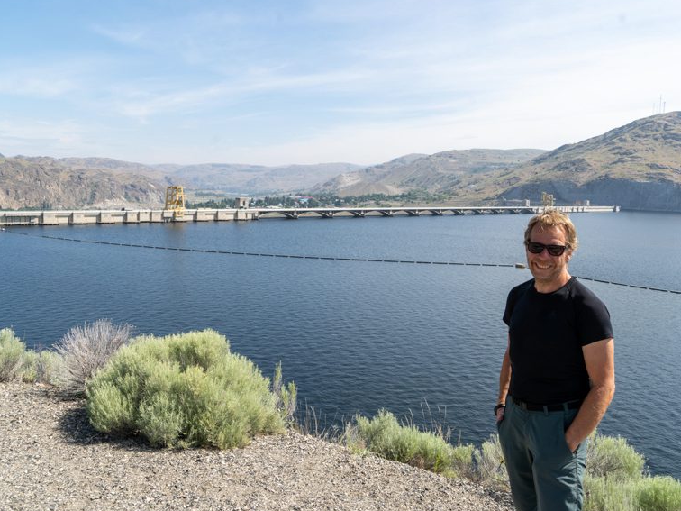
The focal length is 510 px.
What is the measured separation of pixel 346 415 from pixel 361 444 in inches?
265

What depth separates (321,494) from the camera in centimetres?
581

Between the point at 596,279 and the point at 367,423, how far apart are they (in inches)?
1474

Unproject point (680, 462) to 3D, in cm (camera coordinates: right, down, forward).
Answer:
(900, 550, 1322)

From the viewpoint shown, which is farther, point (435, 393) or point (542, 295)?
point (435, 393)

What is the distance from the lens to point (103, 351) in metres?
9.96

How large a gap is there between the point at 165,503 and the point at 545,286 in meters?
4.28

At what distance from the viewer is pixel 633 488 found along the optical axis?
6.22m

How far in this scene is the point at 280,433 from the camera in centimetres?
799

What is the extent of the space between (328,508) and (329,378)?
13.0 meters

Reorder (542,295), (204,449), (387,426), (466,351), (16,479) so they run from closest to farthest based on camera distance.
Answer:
(542,295) < (16,479) < (204,449) < (387,426) < (466,351)

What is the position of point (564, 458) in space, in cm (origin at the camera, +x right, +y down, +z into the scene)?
(136, 124, 307)

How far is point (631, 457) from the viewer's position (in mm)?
7839

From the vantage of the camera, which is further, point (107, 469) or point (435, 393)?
point (435, 393)

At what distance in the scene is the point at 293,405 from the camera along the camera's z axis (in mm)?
9886

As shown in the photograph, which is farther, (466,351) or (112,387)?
(466,351)

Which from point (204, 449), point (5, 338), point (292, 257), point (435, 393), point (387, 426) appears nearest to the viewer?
point (204, 449)

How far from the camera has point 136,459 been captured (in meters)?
6.34

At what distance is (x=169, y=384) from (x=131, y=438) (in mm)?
840

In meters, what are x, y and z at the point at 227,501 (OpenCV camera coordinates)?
(-1.16, 2.53, 5.34)

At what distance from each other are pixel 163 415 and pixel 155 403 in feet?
0.85

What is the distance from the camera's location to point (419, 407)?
16.0 meters

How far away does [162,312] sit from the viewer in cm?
2841
